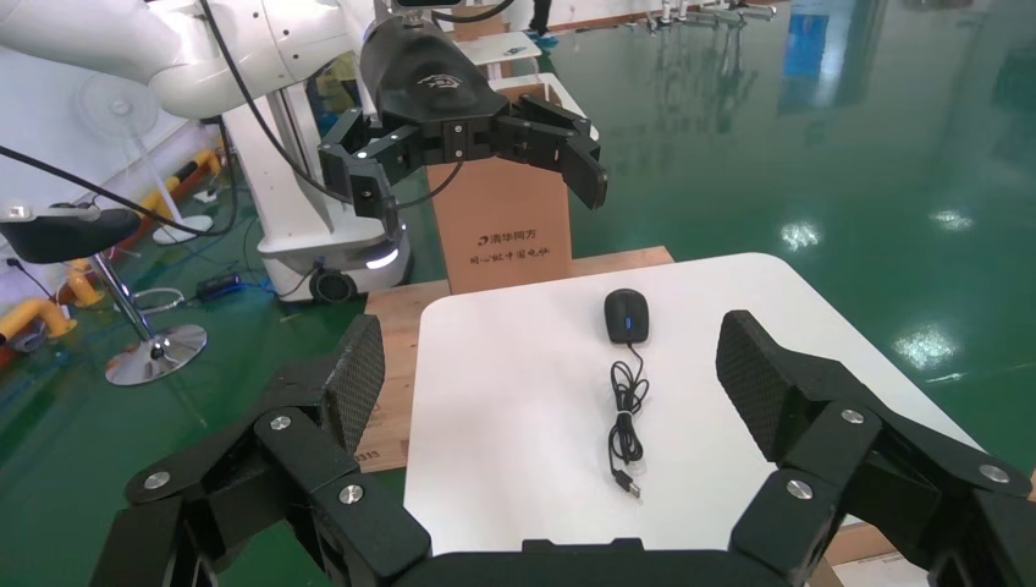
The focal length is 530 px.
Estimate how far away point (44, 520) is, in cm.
106.6
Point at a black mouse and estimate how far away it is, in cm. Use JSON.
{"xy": [623, 302], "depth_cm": 73.8}
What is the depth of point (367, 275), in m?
1.537
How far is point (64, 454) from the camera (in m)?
1.205
